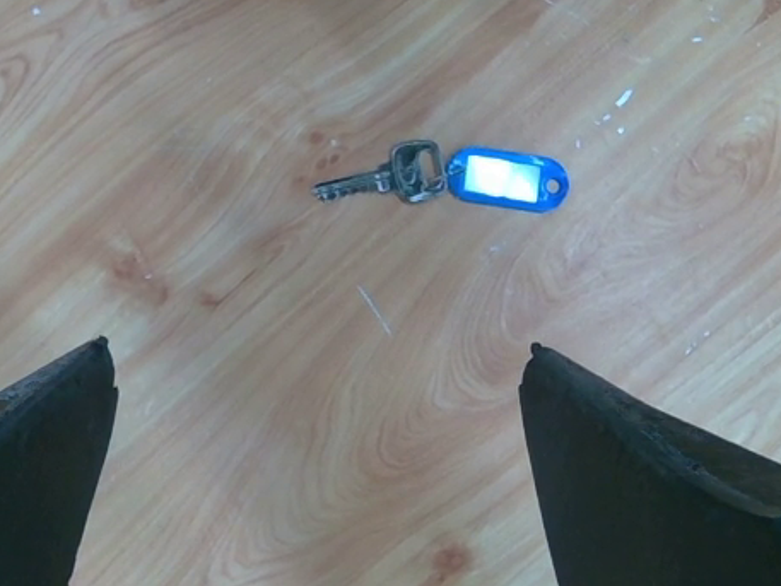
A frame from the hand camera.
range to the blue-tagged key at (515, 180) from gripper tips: 174 millimeters
